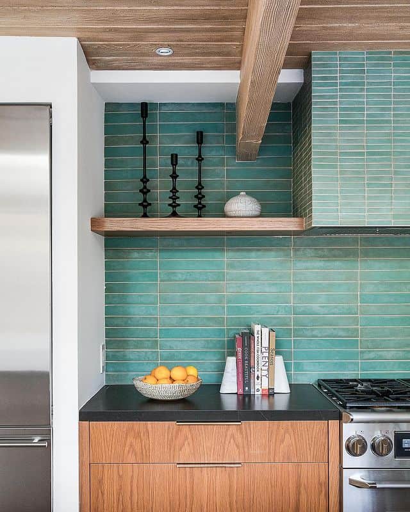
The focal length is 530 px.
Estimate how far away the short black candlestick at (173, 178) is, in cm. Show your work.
Edge pixels: (174, 153), (173, 217)
Real size ≈ 33.0 cm
Size in pixels = √((174 − 173)² + (217 − 153)²) = 64 px
Depth = focal length × real size ÷ size in pixels = 530 × 33.0 ÷ 64 = 273.3 cm
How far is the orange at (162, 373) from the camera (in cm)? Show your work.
Edge pixels: (153, 372), (170, 372)
Real size ≈ 7.7 cm
Size in pixels = 170 − 153 = 17 px
Depth = focal length × real size ÷ size in pixels = 530 × 7.7 ÷ 17 = 240.1 cm
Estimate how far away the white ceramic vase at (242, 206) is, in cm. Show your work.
Edge pixels: (224, 207), (261, 207)
Real size ≈ 18.1 cm
Size in pixels = 261 − 224 = 37 px
Depth = focal length × real size ÷ size in pixels = 530 × 18.1 ÷ 37 = 259.3 cm
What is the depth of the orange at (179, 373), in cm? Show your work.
Edge pixels: (170, 374), (187, 374)
Real size ≈ 7.8 cm
Size in pixels = 187 − 170 = 17 px
Depth = focal length × real size ÷ size in pixels = 530 × 7.8 ÷ 17 = 243.2 cm
